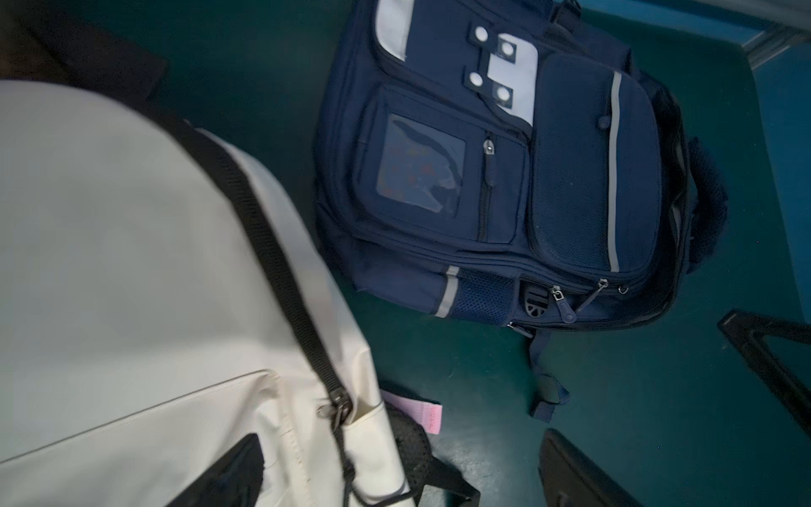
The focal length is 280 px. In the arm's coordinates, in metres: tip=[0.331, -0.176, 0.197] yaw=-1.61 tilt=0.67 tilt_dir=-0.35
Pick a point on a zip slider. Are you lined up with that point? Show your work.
Zip slider: at (335, 406)
Where the gripper would land if it went straight down: (369, 372)
Gap right in the picture: about -0.020 m
Gap up in the picture: about -0.018 m
Picture right, in the arm's axes = (cos(yaw), sin(yaw)) = (cos(-1.61), sin(-1.61)) = (-0.039, -0.999)
Picture up, in the arm's axes = (-sin(yaw), cos(yaw)) = (0.999, -0.039)
Move = gap right * picture right + gap up * picture up = -0.020 * (-0.039, -0.999) + (-0.018) * (0.999, -0.039) = (-0.017, 0.021) m
Goal = tip + move = (0.331, -0.176) + (-0.017, 0.021) = (0.314, -0.155) m
Length of the move = sqrt((-0.017)^2 + 0.021^2) = 0.027 m
Lined up (within 0.02 m)? 0.027 >= 0.02, so no
